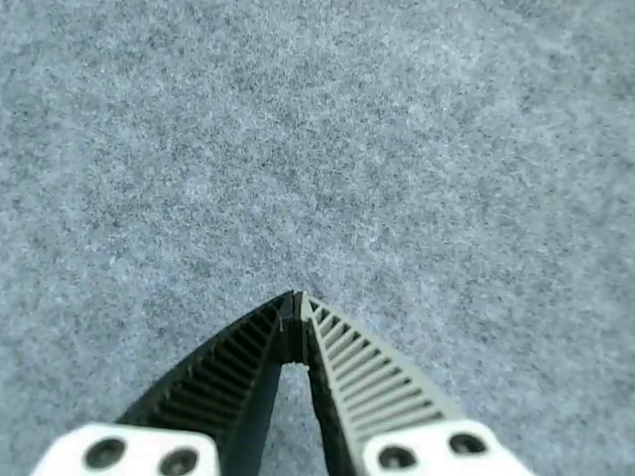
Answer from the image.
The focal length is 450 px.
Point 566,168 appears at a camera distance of 136 mm.
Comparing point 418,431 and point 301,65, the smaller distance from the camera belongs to point 418,431.
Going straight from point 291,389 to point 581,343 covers 84 mm.
